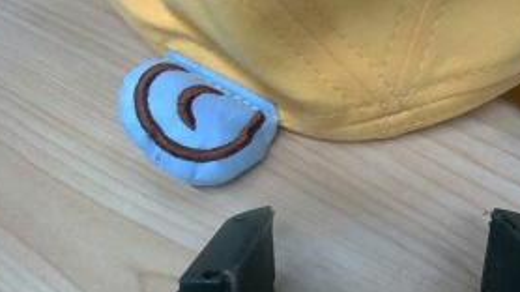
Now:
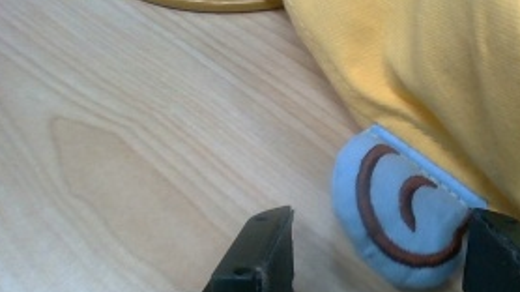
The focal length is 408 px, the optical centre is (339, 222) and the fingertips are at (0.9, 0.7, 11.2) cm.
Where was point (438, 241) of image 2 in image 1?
[221, 136]
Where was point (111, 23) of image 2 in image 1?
out of view
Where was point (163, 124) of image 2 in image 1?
out of view
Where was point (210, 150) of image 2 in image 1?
[33, 103]
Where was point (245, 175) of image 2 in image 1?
[67, 119]
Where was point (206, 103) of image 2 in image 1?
[31, 64]
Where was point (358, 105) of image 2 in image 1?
[146, 34]
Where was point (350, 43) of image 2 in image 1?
out of view
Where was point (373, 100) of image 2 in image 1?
[154, 25]
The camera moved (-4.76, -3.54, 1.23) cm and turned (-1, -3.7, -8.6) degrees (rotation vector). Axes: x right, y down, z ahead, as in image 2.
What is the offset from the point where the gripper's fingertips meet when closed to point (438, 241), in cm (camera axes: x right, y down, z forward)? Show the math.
In image 1: (221, 136)
Lens distortion: small
With the camera's turn undone = (221, 136) rotated by (1, 3.7, 8.6) degrees = (263, 115)
Disparity in x = 263 - 438 = -175 px
Pixels from centre = 263 - 339 = -76 px
Depth = (focal length · move right - pixels from centre · move ahead) / disparity = (408 · (-4.76) - (-76) · 1.23) / (-175) = (-1942.08 - (-93.48)) / (-175) = -1848.6 / (-175) = 10.6 cm
Right of the camera = (x - centre x) · depth / focal length = (438 - 339) · 10.6 / 408 = 2.6 cm
Down from the camera = (y - centre y) · depth / focal length = (241 - 222) · 10.6 / 408 = 0.5 cm
Offset = (right, down, depth) - fingertips = (2.6, 0.5, 10.6) - (0.9, 0.7, 11.2) = (1.7, -0.2, -0.6) cm
Would the fingertips close on that exact spot? yes
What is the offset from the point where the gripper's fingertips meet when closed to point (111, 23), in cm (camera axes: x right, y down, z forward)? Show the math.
In image 1: out of view, so can't triangulate
Depth by eye ≈ 16.2 cm
Right of the camera ≈ -9.2 cm
Down from the camera ≈ -8.0 cm
Offset = (right, down, depth) - fingertips = (-9.2, -8.0, 16.2) - (0.9, 0.7, 11.2) = (-10.1, -8.7, 5.0) cm
Would the fingertips close on that exact spot? no
